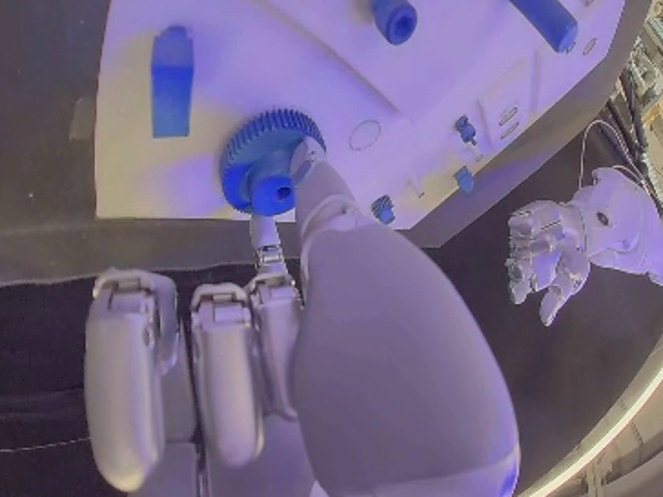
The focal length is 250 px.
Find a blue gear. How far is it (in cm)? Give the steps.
Pixel: (254, 166)
Edges: (241, 209), (294, 109)
Span in pixels = √((294 − 241)² + (209 − 109)²) = 113 px
True span ≈ 5.4 cm
Distance = focal length × true span / span in pixels = 250 × 5.4 / 113 = 11.9 cm
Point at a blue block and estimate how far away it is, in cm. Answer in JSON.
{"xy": [172, 68], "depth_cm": 5.0}
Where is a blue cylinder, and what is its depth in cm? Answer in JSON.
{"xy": [394, 13], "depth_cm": 6.3}
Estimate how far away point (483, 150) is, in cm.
25.3
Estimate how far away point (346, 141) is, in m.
0.15
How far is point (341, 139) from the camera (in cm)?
14.7
